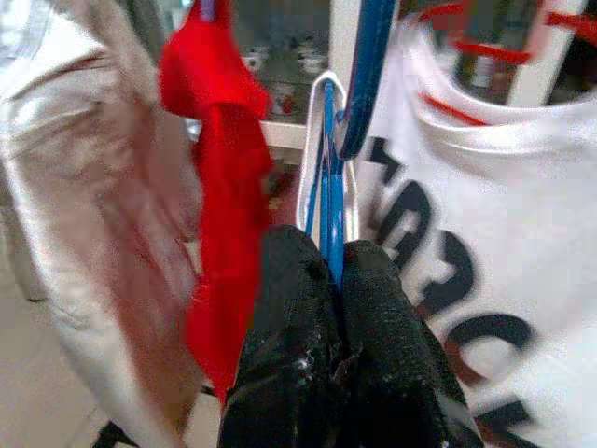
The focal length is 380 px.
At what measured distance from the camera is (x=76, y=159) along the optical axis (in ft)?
0.964

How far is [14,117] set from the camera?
25.1 centimetres

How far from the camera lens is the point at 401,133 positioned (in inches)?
13.24

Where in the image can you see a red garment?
(225,187)

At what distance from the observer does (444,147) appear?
0.982 feet

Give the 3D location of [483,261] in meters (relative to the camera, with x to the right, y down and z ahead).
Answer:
(0.152, 0.034, 0.309)

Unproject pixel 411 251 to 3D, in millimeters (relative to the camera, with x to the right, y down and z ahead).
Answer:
(106, 29, 356)

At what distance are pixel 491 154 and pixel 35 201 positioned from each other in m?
0.336

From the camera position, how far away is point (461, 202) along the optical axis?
306 millimetres

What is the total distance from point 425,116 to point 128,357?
333 mm

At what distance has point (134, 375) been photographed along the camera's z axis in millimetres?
341

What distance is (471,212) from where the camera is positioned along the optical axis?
0.993 feet

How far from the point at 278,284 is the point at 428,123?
0.883 feet

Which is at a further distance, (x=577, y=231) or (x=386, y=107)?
(x=386, y=107)

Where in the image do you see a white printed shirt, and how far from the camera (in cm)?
[466,234], 31.3 cm

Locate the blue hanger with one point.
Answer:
(328, 178)

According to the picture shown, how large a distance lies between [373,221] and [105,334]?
275mm

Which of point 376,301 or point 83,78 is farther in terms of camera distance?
point 83,78

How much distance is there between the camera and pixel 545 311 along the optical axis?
0.925 feet

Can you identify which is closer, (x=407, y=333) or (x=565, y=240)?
(x=407, y=333)
